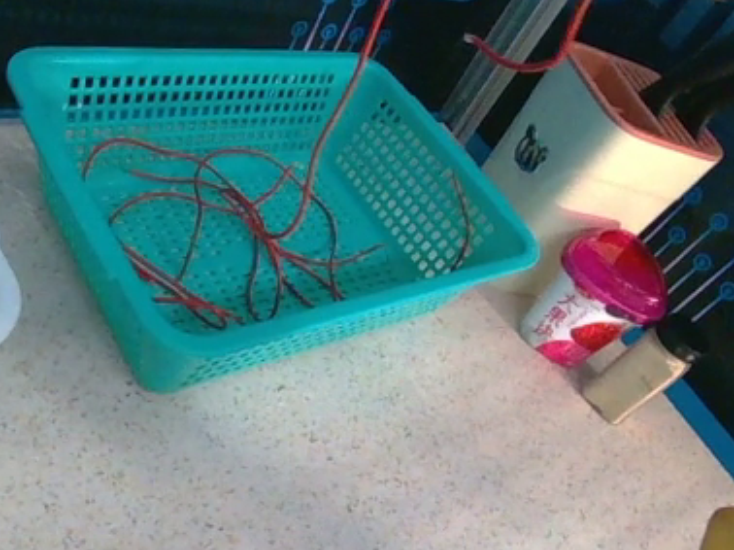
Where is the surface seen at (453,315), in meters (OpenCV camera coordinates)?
(0.075, 0.036, 0.680)

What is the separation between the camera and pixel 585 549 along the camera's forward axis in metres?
0.570

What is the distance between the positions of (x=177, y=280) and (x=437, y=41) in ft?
1.487

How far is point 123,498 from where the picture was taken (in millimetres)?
429

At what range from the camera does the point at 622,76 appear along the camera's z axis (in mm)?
681

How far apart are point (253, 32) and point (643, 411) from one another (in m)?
0.503

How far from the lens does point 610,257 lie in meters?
0.645

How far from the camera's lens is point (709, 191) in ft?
2.477

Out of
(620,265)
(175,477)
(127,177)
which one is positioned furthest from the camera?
(620,265)

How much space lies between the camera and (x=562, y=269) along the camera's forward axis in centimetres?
65.7

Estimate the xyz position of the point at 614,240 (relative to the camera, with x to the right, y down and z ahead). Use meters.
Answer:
(0.210, -0.030, 0.661)

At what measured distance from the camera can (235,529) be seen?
1.474 ft

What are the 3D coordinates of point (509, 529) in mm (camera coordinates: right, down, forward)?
(101, 182, 549)

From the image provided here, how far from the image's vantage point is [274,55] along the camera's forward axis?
2.052 feet

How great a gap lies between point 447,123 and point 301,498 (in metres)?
0.587

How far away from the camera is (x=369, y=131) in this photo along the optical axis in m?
0.705

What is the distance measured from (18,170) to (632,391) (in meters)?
0.529

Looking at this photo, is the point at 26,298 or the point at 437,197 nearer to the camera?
the point at 26,298

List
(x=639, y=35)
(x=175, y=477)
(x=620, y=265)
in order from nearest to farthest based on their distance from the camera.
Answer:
1. (x=175, y=477)
2. (x=620, y=265)
3. (x=639, y=35)

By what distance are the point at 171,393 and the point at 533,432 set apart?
11.85 inches

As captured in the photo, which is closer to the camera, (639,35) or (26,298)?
(26,298)

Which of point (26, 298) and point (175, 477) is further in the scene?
point (26, 298)

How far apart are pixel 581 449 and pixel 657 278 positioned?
15.7 centimetres
